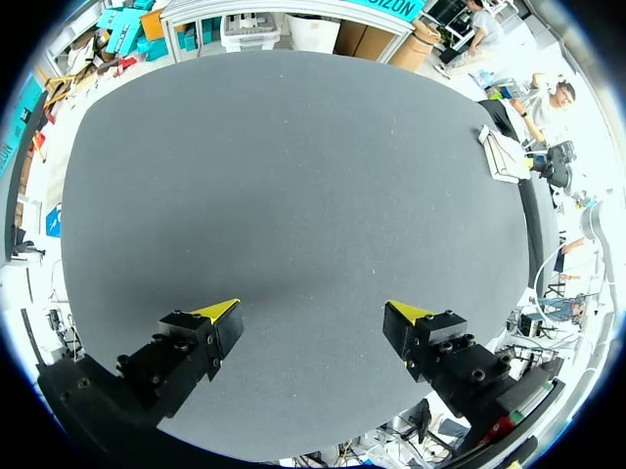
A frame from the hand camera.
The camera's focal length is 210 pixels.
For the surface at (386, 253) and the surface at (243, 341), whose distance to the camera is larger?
the surface at (386, 253)
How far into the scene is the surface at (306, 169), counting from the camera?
255 millimeters
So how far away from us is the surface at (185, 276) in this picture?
203 millimeters
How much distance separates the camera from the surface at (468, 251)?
318 millimeters
